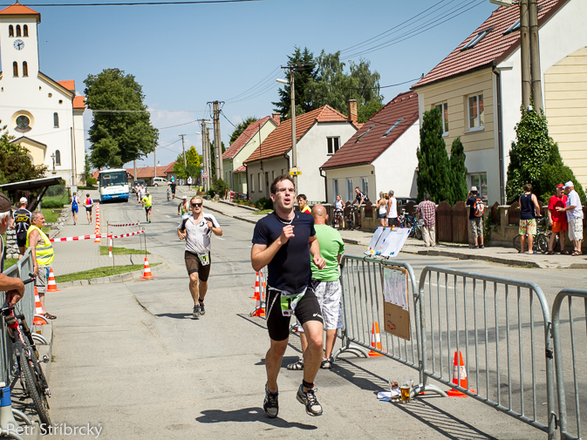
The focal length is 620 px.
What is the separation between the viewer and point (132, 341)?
8.90 meters

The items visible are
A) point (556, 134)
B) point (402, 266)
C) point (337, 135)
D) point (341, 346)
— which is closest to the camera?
point (402, 266)

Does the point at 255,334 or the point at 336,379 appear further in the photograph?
the point at 255,334

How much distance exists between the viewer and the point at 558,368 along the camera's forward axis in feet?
14.0

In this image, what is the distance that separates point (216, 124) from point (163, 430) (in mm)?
57796

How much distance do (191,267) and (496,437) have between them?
6.42 meters

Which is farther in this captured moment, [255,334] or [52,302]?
[52,302]

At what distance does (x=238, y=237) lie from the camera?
28.4 meters

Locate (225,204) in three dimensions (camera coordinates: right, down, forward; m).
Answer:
(-6.16, -1.42, 55.92)

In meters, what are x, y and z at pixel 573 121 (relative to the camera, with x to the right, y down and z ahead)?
(10.95, -3.85, 24.36)

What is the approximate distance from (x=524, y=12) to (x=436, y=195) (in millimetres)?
7897

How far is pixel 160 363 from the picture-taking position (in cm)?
752

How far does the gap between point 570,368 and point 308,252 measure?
3.03 meters

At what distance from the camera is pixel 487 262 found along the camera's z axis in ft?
56.5

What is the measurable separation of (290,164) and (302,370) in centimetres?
4395

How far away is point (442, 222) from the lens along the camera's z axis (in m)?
23.0

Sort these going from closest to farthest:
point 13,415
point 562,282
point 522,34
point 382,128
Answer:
point 13,415
point 562,282
point 522,34
point 382,128

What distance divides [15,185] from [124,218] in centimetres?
2558

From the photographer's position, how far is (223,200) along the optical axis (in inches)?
2300

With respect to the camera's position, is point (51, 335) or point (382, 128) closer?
point (51, 335)

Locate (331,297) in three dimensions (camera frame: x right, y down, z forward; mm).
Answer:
(434, 878, 7011)

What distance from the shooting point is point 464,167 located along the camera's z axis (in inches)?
969

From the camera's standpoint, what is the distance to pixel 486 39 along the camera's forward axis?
26855 millimetres
